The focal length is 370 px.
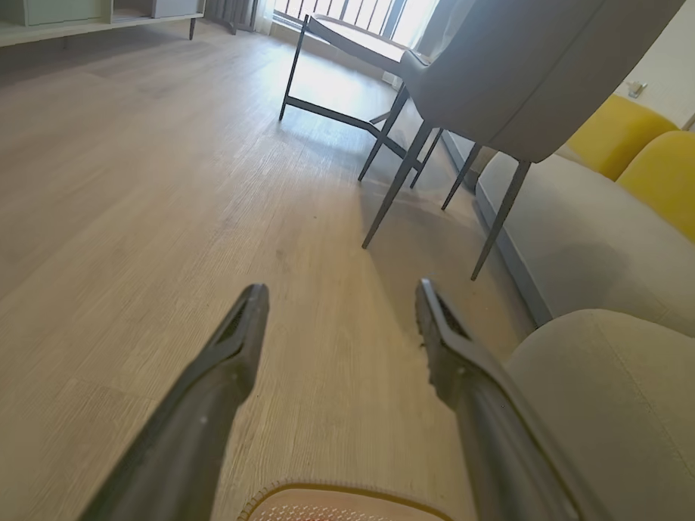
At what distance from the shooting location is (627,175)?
167.5 centimetres

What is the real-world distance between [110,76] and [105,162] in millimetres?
746

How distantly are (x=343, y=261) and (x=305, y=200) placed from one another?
1.022 ft

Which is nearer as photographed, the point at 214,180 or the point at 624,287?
the point at 624,287

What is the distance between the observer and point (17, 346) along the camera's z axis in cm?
59.8

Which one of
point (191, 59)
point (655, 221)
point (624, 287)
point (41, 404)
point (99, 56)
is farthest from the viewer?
point (191, 59)

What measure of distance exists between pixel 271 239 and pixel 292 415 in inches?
20.33

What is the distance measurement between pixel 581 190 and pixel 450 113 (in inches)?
23.63

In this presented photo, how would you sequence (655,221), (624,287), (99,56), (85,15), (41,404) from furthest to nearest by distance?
(99,56) > (85,15) > (655,221) > (624,287) > (41,404)

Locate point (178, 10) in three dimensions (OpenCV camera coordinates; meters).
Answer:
(-0.948, -1.399, 1.971)

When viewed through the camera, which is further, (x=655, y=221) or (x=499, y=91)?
(x=655, y=221)

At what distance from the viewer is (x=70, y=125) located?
114.9cm

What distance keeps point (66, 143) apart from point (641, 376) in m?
1.46

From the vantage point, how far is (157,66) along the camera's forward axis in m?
1.80

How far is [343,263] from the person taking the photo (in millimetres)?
1060

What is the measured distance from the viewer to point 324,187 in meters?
1.39

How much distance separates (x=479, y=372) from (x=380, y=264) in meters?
1.04

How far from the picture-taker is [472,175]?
1840 millimetres

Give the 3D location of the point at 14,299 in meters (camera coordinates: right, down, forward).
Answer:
(-0.604, 0.072, 0.659)

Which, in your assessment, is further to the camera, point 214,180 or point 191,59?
point 191,59

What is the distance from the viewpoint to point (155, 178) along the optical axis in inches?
42.67

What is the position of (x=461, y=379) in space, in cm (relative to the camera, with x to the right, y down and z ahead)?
(2.5, 2.6, 8.0)

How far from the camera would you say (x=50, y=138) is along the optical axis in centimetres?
106.3
